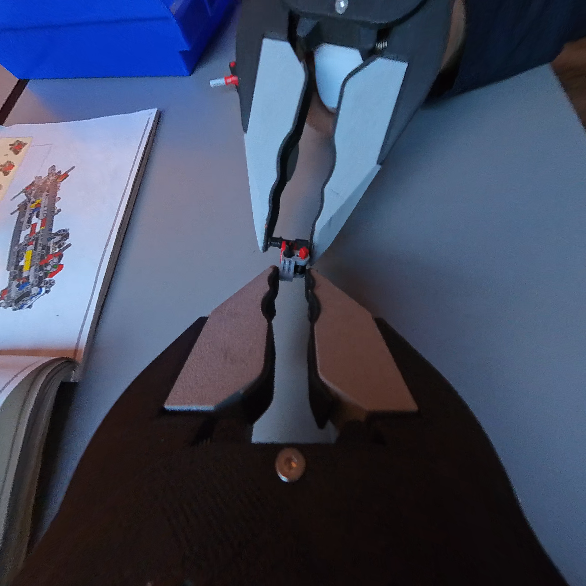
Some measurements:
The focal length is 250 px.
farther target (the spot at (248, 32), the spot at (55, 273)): The spot at (55, 273).
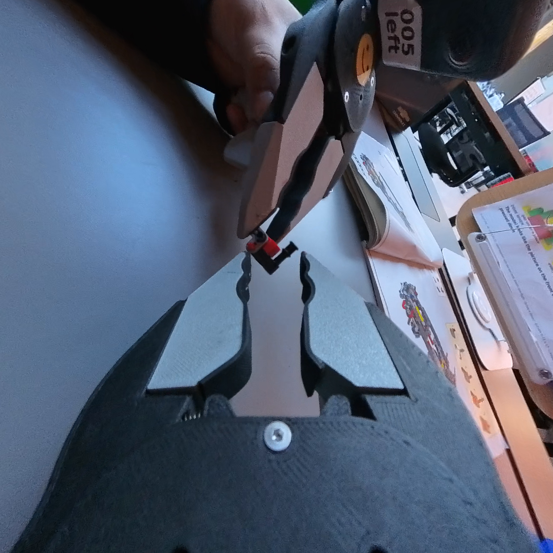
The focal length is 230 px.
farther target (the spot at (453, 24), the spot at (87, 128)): The spot at (87, 128).
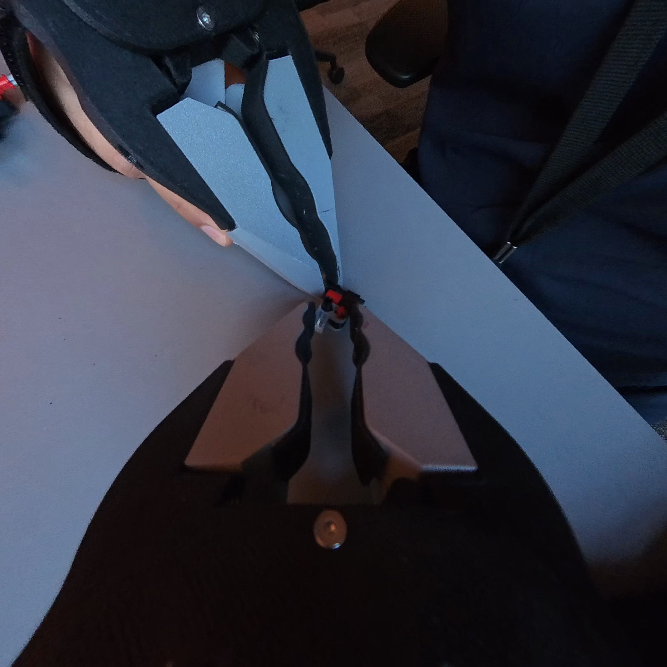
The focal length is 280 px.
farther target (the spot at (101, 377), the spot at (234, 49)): The spot at (101, 377).
